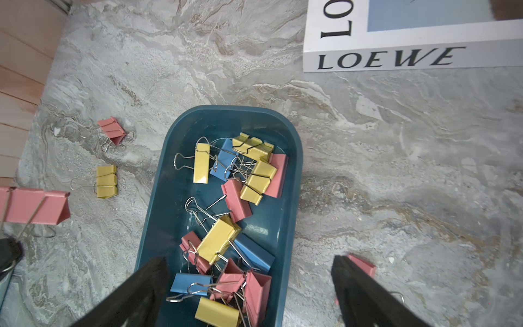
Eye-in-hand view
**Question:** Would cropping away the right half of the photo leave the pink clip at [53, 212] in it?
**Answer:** yes

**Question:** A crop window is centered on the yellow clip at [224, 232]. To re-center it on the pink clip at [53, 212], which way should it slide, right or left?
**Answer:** left

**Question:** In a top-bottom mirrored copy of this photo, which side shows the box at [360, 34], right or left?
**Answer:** right

